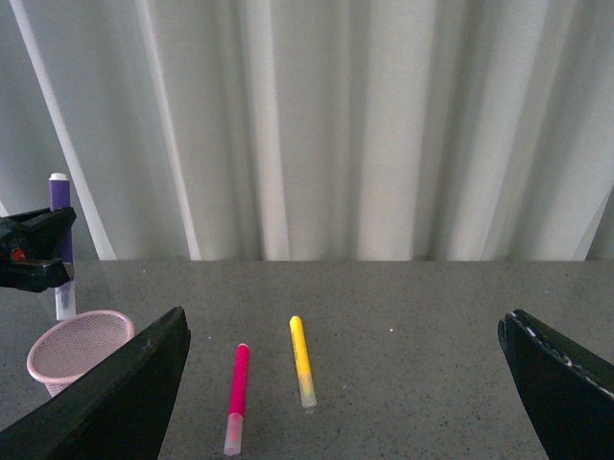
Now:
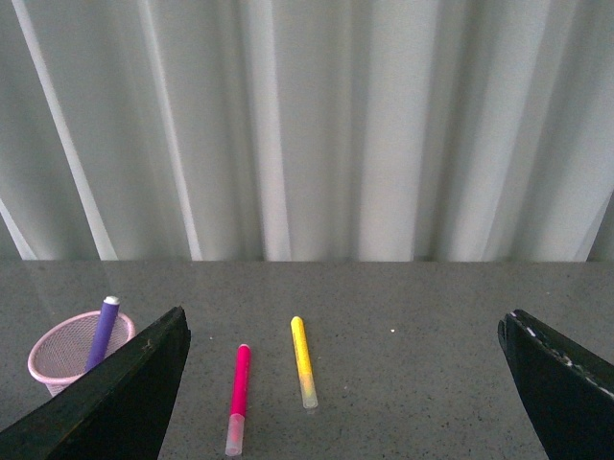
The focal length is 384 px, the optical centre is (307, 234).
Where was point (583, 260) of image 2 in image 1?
[582, 259]
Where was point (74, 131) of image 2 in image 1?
[72, 131]
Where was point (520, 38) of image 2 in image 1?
[518, 37]
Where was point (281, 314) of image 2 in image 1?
[280, 314]
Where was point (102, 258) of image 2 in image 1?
[100, 258]
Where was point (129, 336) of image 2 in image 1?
[129, 336]
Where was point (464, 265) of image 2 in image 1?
[463, 265]
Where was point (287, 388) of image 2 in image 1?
[286, 388]
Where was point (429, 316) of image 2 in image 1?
[428, 315]
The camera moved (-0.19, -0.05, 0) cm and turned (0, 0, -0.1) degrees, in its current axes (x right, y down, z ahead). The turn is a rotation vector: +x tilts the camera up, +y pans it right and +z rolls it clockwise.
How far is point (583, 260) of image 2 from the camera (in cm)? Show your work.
Match in image 1: (582, 259)
Lens distortion: small
Without the rotation = (582, 259) rotated by (0, 0, 0.1) degrees = (582, 259)
Disparity in x = 582 - 583 = -1 px, too small to triangulate
Estimated depth ~ 63.8 cm
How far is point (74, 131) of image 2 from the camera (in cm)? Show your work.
Match in image 1: (72, 131)
Lens distortion: small
Without the rotation = (72, 131) rotated by (0, 0, 0.1) degrees = (72, 131)
Disparity in x = 72 - 74 = -2 px, too small to triangulate
Estimated depth ~ 53.5 cm
